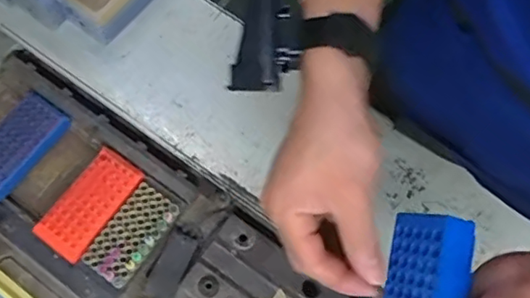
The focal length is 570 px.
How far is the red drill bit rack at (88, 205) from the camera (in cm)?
58.6
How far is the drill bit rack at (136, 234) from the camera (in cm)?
58.2
